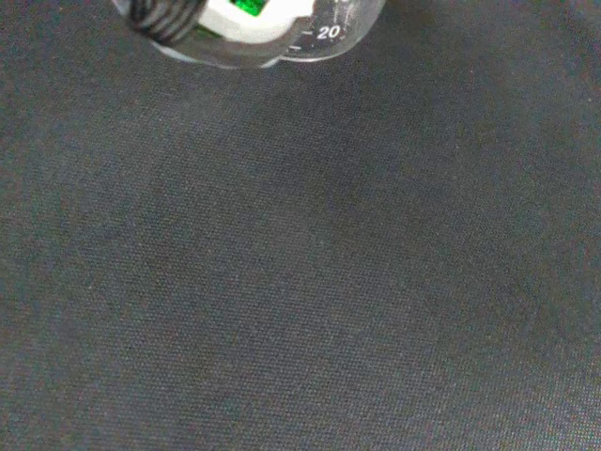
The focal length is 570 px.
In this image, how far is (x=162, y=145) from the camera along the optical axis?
143 mm

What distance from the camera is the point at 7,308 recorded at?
121 mm

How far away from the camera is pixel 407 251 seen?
146 mm

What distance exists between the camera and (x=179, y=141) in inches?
5.67

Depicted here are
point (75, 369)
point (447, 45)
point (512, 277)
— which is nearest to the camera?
point (75, 369)

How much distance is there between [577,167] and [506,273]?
44 millimetres

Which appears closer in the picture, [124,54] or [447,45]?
[124,54]

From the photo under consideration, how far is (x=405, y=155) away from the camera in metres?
0.157

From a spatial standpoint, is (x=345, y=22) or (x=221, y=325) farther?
(x=345, y=22)

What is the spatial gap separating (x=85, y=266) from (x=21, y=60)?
5.6 centimetres

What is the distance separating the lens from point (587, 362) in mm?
145

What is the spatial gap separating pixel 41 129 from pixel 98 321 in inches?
1.93

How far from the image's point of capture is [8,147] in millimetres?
134

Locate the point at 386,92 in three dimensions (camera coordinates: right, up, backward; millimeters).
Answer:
(24, 38, -163)

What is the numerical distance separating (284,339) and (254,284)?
0.048ft

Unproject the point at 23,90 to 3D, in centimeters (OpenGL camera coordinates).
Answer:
(-6.7, 3.3, -14.0)

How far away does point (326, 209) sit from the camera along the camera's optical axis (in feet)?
0.477
